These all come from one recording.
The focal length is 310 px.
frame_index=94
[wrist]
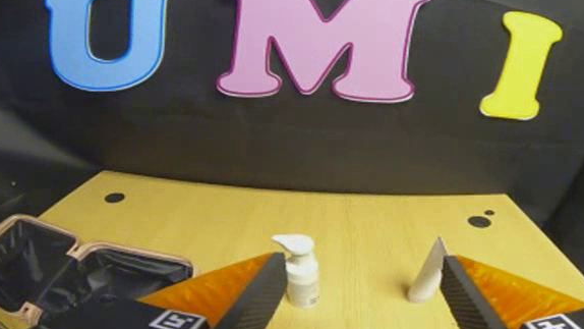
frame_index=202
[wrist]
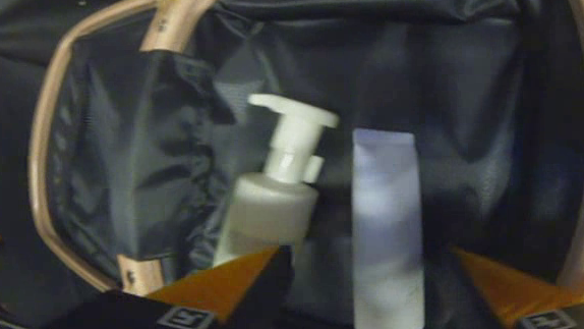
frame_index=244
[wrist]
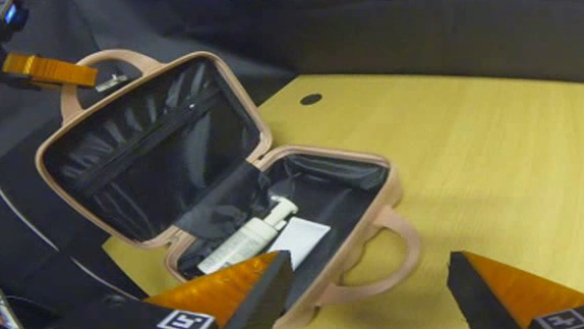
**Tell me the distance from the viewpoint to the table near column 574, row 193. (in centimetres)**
Roughly 27.2 centimetres from the viewpoint.

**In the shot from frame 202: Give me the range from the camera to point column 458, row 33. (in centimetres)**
I'd estimate 16.1 centimetres.

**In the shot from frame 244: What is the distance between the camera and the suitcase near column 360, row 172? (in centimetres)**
43.1 centimetres or so.

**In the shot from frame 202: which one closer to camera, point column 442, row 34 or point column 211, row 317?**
Point column 211, row 317 sits closer.

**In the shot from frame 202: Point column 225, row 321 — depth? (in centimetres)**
Around 8.6 centimetres.

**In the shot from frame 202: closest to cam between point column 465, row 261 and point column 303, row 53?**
It's point column 465, row 261.

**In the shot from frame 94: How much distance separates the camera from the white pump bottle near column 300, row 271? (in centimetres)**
About 36.9 centimetres from the camera.

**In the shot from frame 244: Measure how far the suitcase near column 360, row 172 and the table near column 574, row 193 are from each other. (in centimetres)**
It comes to 31.2 centimetres.

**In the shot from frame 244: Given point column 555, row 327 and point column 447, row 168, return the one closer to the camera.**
Point column 555, row 327, by the look of it.

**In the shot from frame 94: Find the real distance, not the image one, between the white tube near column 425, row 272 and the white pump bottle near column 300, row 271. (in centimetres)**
18.2 centimetres

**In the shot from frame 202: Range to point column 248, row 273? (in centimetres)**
Close to 12.5 centimetres.

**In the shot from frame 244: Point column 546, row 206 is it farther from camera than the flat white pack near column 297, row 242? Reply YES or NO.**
NO

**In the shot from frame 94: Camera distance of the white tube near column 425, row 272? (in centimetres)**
That's 38.9 centimetres.

